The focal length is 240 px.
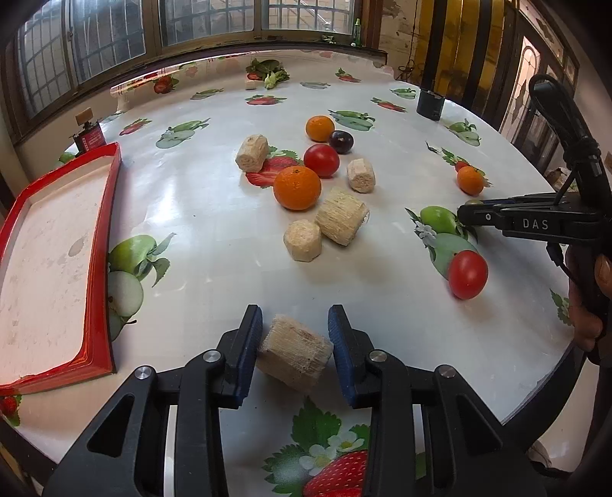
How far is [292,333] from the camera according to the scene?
0.320 ft

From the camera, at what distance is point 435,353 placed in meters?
0.113

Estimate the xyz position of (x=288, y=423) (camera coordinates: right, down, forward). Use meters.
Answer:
(-0.003, 0.083, 0.092)

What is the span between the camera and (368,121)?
1.068 ft

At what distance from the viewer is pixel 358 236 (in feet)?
0.552

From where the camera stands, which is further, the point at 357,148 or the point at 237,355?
the point at 357,148

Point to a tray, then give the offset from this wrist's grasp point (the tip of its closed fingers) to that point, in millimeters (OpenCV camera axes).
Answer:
(103, 245), offset (-149, -39, 10)

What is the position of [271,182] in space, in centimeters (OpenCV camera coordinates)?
(-2.0, -6.1, 20.6)

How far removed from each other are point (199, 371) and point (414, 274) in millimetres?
142

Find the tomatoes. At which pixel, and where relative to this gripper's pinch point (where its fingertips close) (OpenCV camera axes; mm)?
(467, 274), offset (112, -19, -9)

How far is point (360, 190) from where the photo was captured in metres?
0.197

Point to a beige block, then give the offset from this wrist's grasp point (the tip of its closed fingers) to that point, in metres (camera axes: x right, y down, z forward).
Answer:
[295,353], offset (0.001, 0.009, -0.037)

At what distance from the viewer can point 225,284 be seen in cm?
14.1

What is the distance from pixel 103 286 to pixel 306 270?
14.4 centimetres

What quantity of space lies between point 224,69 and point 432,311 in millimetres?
694

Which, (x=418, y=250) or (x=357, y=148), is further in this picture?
(x=357, y=148)

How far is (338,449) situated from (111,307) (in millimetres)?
162

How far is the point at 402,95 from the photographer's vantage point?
0.496 metres

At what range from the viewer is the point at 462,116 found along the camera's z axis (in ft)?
1.200

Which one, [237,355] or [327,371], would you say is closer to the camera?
[237,355]
